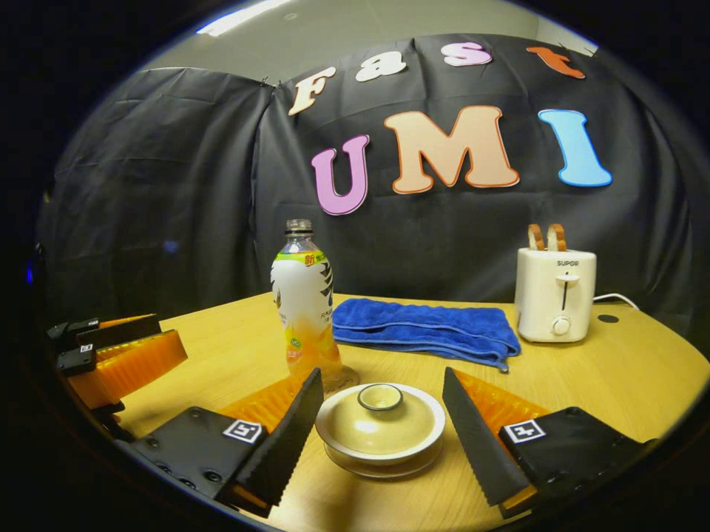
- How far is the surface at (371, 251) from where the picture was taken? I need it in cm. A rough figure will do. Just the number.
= 77
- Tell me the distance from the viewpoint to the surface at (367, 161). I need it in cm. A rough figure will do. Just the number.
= 75
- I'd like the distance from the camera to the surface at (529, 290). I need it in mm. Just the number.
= 301
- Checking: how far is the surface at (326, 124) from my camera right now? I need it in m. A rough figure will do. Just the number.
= 0.86
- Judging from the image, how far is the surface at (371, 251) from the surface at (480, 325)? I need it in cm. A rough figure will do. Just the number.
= 48
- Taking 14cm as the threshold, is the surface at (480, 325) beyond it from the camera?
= Yes.
